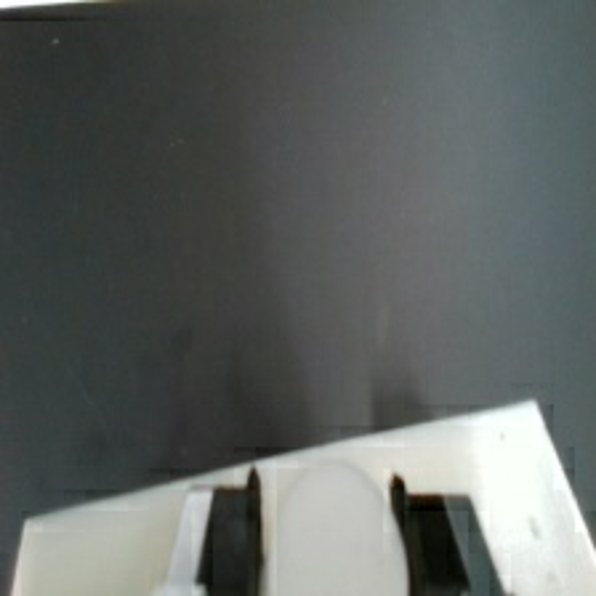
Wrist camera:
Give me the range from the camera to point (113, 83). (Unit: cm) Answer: 20.0 cm
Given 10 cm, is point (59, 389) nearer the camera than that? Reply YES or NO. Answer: NO
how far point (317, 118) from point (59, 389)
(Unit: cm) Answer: 14.6 cm
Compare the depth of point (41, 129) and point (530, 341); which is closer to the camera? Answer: Point (41, 129)
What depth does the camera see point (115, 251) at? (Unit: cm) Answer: 20.3 cm
